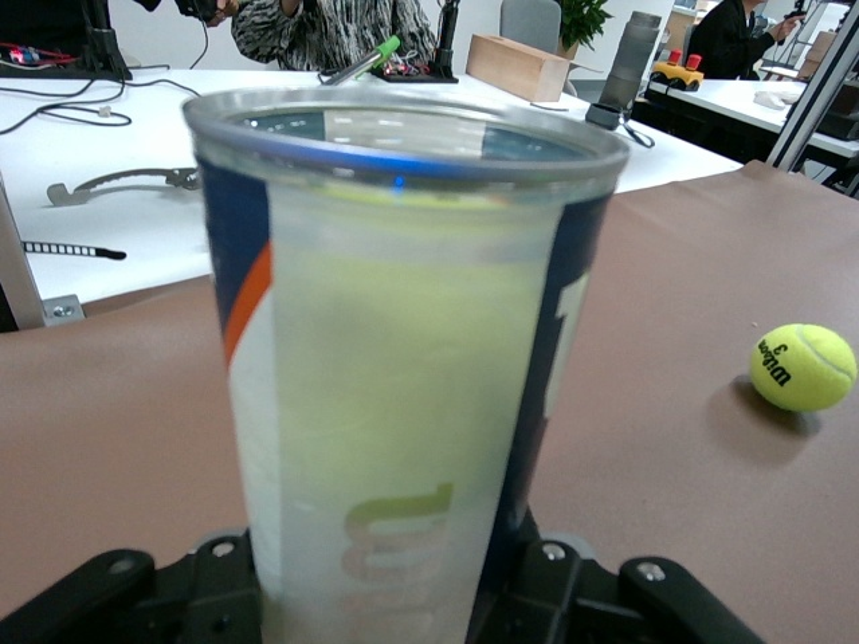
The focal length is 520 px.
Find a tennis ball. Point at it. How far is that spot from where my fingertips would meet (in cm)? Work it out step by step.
Where the fingertips would meet: pixel (401, 524), depth ≈ 16.4 cm
Tennis ball: pixel (803, 362), depth ≈ 36.7 cm
Forward = object depth − fingertip depth = 36.7 − 16.4 = 20.3 cm
Right of the fingertips ≈ 27.4 cm
Down from the fingertips ≈ -3.7 cm
Distance = √(forward² + right² + down²) = √(20.3² + 27.4² + (-3.7)²) = 34.3 cm
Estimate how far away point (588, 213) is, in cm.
7.7
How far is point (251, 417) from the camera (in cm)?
8.7
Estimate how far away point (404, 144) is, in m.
0.120
